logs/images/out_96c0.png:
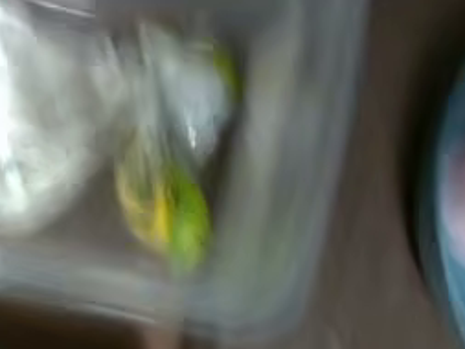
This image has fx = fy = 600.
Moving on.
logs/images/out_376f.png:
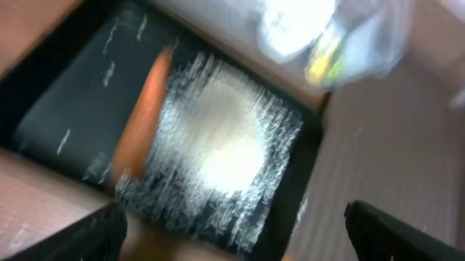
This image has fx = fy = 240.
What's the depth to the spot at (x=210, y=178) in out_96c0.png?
From where the picture was taken, the spot at (x=210, y=178) in out_96c0.png is about 10.6 inches away.
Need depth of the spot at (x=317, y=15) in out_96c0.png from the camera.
The spot at (x=317, y=15) in out_96c0.png appears at a camera distance of 8.2 inches.
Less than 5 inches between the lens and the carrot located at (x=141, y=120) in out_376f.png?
no
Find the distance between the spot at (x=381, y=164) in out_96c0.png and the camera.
Looking through the camera, the spot at (x=381, y=164) in out_96c0.png is about 11.6 inches away.
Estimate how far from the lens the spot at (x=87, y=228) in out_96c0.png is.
Relative to the camera, the spot at (x=87, y=228) in out_96c0.png sits at a depth of 10.1 inches.
